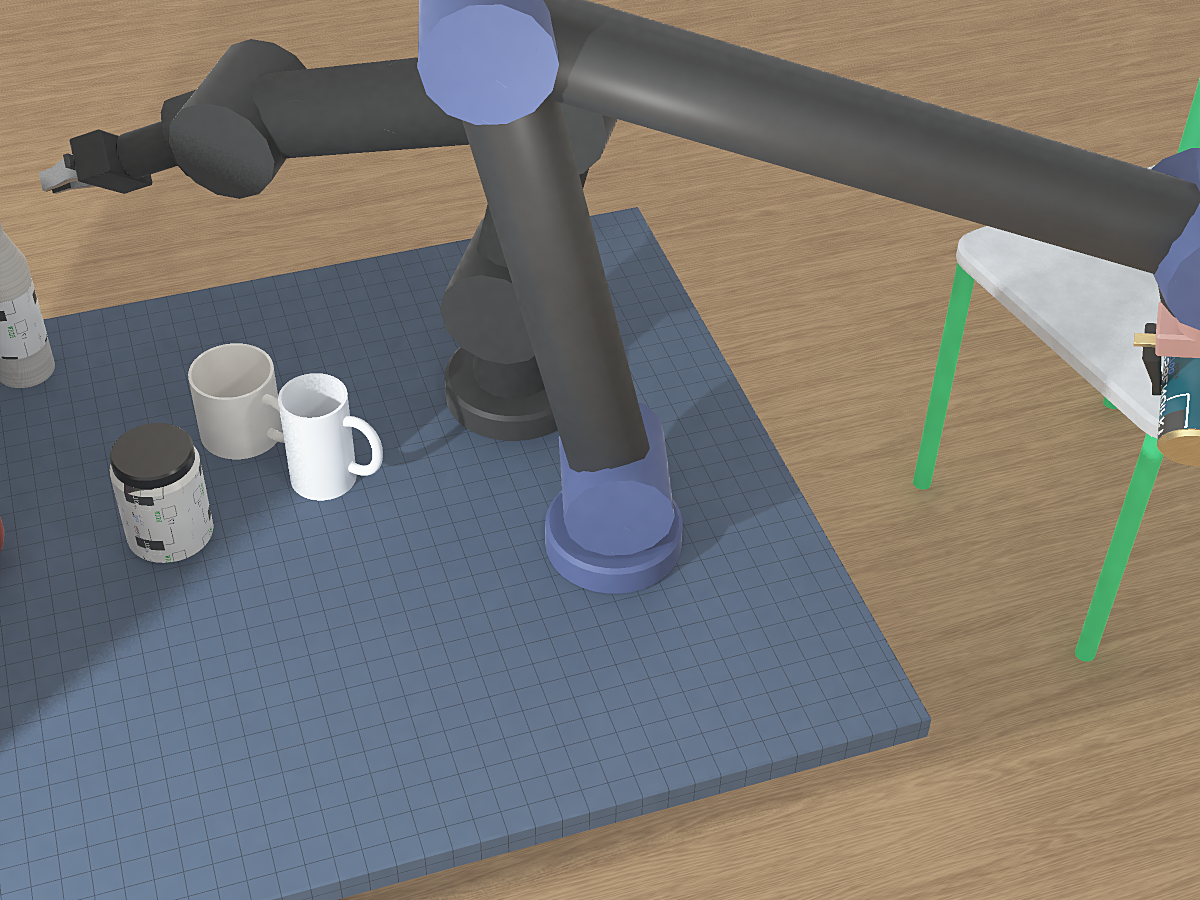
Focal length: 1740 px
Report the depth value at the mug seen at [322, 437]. Close to 1.66 m.
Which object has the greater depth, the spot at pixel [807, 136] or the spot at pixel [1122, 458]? My answer is the spot at pixel [1122, 458].
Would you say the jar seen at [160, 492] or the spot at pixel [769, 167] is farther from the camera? The spot at pixel [769, 167] is the more distant one.
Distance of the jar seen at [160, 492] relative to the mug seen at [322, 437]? approx 0.16 m
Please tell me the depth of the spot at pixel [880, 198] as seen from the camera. 3.20 m.
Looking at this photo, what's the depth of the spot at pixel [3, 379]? That's 1.82 m.
